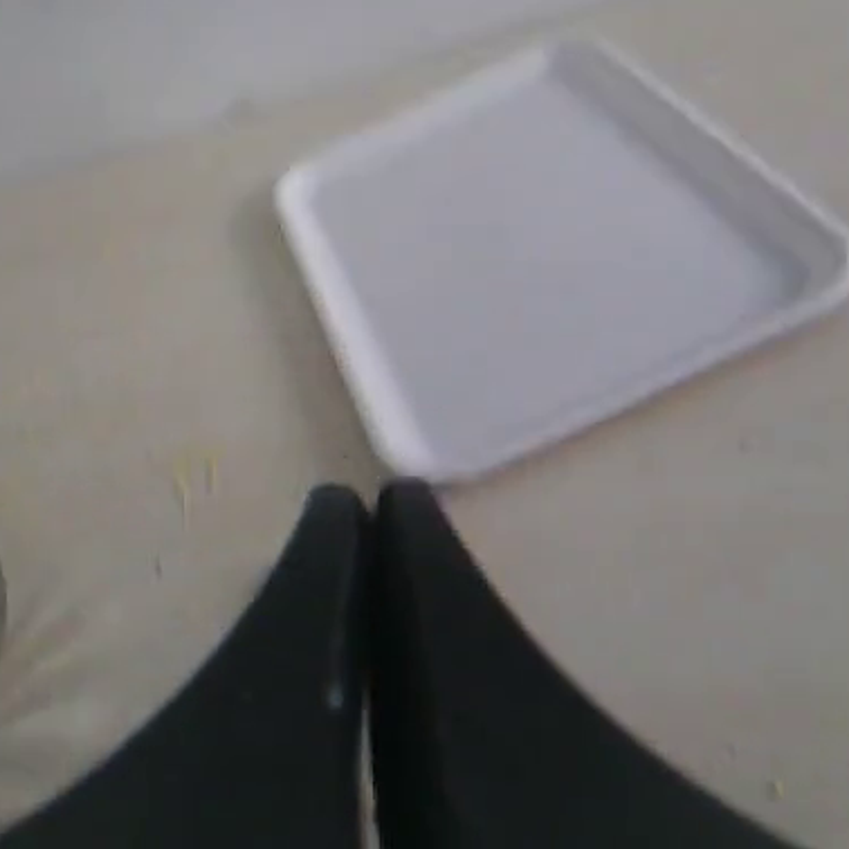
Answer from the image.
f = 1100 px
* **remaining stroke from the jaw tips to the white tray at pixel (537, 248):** 0.367 meters
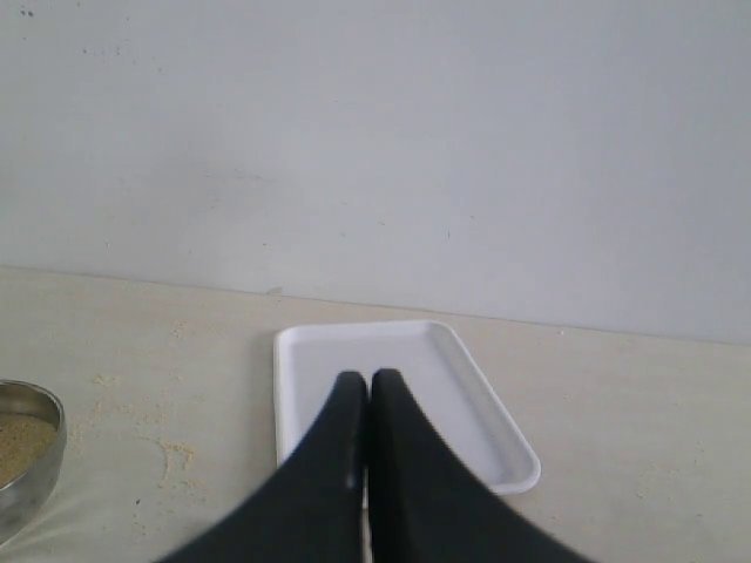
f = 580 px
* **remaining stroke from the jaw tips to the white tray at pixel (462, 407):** 0.343 meters
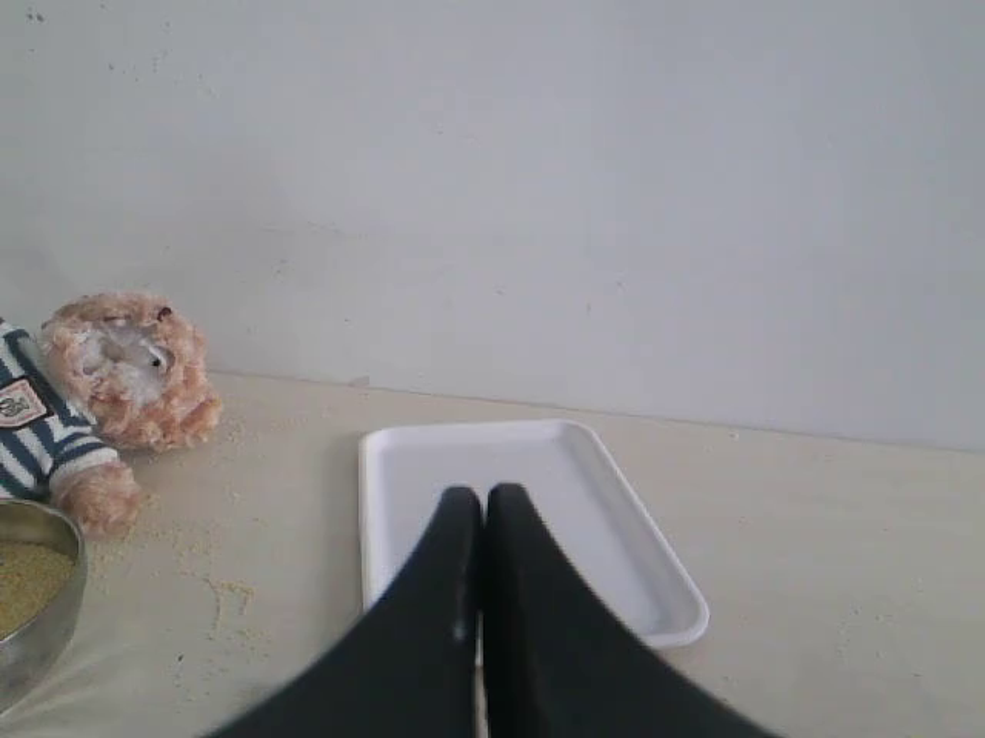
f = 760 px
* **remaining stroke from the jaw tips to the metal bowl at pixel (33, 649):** 0.171 meters
